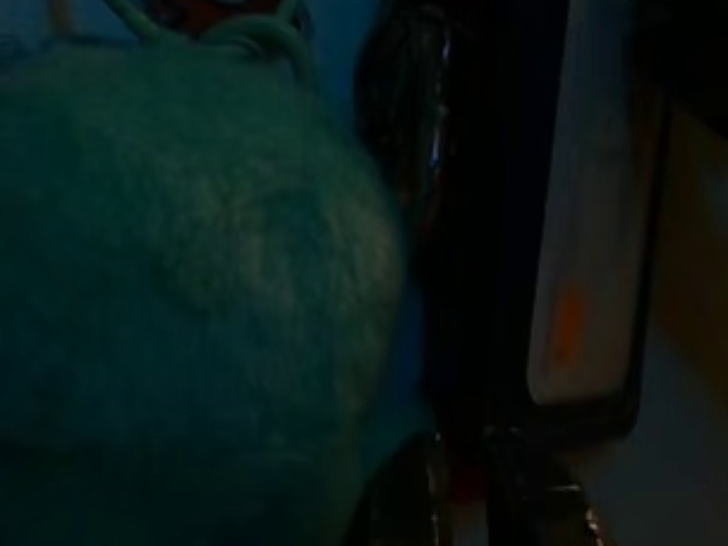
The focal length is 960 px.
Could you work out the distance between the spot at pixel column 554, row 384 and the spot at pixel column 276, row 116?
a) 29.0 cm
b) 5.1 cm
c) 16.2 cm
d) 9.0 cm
d

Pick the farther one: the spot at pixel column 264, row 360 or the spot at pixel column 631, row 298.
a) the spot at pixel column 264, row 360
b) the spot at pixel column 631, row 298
b

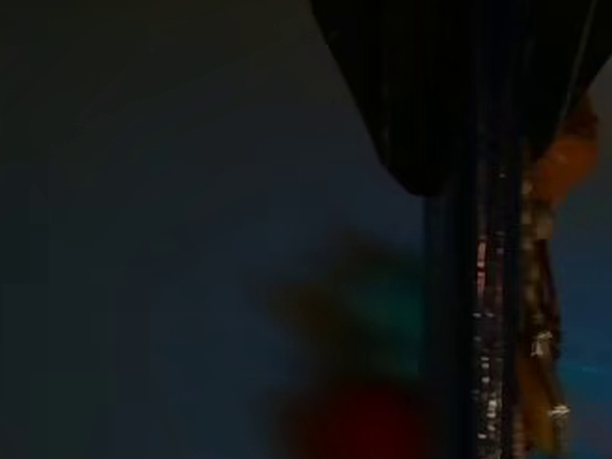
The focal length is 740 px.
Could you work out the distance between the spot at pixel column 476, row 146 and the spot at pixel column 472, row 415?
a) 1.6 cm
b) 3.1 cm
b

